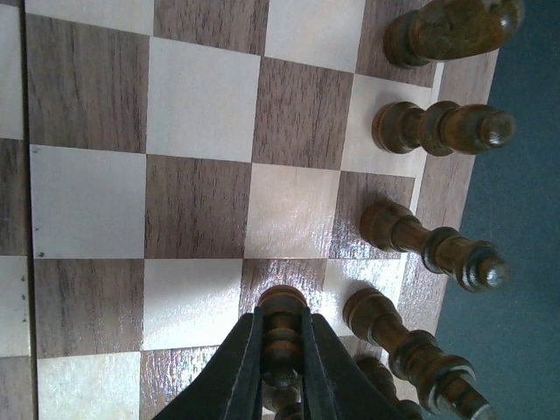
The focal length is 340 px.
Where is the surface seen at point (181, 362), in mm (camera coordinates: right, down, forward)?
(-33, 49, 112)

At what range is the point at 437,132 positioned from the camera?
0.290ft

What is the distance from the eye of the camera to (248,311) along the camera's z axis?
0.377 ft

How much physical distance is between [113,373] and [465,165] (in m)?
0.140

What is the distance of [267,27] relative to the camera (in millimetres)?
96

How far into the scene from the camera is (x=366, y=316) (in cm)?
11.7

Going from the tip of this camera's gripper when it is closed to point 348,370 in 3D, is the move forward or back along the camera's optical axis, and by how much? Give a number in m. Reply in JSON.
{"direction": "back", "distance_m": 0.035}

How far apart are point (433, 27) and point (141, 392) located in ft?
0.453

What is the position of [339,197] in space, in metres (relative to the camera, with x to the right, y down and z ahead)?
(0.019, -0.005, 0.115)

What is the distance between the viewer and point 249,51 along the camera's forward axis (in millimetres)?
97

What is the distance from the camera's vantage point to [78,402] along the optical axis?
105 mm

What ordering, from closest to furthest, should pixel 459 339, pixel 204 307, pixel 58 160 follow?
pixel 58 160, pixel 204 307, pixel 459 339

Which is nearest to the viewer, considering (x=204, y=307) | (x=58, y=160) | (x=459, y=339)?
(x=58, y=160)

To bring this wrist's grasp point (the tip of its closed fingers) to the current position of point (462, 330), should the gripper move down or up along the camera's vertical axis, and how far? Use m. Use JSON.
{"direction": "down", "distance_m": 0.030}

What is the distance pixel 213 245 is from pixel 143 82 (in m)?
0.050

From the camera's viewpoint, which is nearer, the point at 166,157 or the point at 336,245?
the point at 166,157

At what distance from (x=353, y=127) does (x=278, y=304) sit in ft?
0.198

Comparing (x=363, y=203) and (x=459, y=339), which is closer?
(x=363, y=203)

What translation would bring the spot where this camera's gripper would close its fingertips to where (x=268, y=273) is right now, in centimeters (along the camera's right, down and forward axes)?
(-0.5, -1.3, 1.8)

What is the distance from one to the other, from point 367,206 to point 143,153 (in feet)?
0.241

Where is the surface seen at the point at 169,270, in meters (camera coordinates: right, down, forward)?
(-0.034, 0.018, 0.104)

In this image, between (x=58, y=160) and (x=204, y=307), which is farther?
(x=204, y=307)

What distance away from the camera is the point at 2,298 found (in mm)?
93

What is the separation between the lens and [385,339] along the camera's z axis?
108 mm

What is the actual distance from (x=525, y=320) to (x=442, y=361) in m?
0.147

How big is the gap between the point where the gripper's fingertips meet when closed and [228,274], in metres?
0.026

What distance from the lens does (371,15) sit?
104 mm
